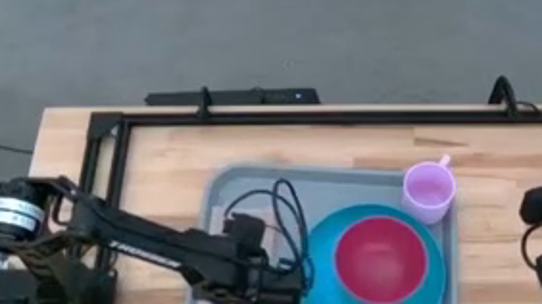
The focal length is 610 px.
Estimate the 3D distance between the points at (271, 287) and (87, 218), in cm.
26.3
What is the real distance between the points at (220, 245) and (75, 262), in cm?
27.5
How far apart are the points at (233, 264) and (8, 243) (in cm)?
25.4
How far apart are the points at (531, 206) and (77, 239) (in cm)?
55.1
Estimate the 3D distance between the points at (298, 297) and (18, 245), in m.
0.35
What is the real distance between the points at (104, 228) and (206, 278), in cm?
13.7
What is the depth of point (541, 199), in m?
0.79
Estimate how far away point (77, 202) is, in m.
0.68
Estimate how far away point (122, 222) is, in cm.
70.1
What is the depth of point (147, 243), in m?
0.71
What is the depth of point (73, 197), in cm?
68.7
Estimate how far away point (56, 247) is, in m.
0.68
